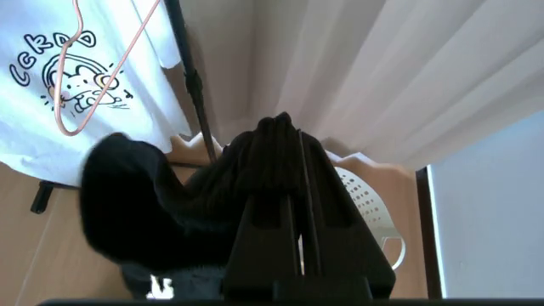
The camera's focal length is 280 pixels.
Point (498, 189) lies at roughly 37.3 inches from the camera.
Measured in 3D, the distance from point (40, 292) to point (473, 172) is 68.3 inches.
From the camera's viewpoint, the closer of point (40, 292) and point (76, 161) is point (76, 161).
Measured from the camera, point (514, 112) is 33.7 inches away.
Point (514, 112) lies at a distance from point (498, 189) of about 10.7 inches.
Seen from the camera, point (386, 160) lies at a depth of 53.9 inches.
